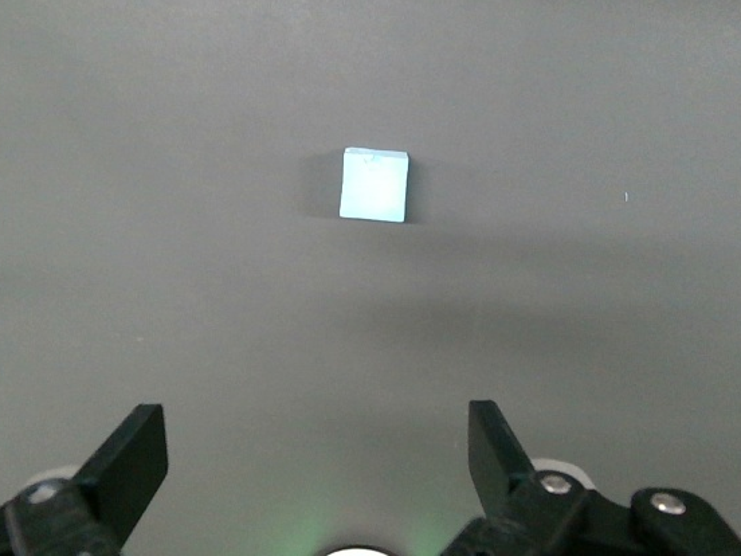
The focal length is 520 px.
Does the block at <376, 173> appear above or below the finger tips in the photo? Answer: Above
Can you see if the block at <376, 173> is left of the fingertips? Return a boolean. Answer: False
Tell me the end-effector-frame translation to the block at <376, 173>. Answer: 3.2cm to the right / 9.4cm up / 31.3cm forward
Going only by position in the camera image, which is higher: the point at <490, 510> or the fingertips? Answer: The fingertips
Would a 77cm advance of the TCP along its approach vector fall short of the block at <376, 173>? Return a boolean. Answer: False
